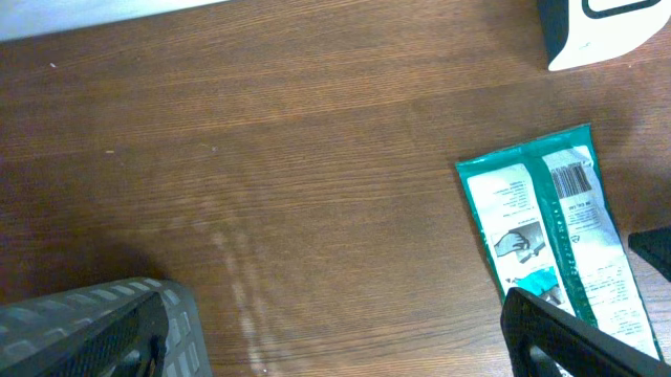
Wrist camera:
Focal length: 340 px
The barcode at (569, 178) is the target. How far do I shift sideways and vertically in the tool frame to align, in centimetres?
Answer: 24.0 cm to the right, 7.1 cm down
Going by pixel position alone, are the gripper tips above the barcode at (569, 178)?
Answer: no
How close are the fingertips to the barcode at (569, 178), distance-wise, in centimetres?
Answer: 35.2 cm
